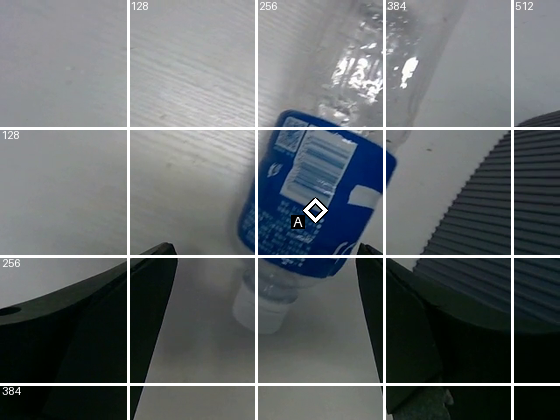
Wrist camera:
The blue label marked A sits 1.1 in from the gripper's fingertips.
